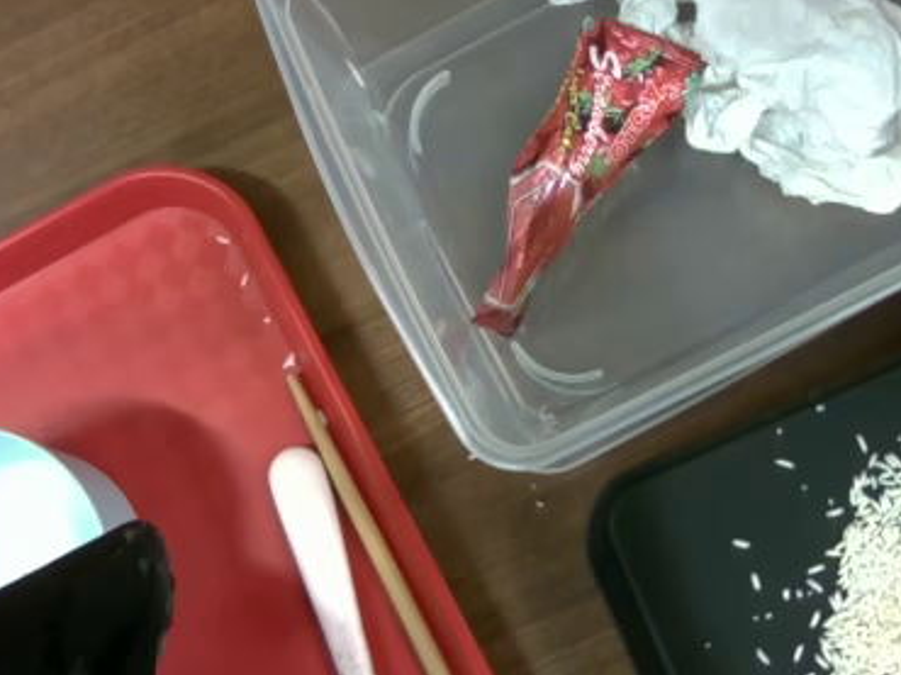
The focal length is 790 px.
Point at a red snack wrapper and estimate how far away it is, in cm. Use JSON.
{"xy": [634, 71], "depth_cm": 31.6}
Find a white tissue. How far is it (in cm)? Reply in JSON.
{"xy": [829, 96], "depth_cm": 27.5}
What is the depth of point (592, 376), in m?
0.32
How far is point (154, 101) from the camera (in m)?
0.35
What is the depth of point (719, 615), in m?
0.30
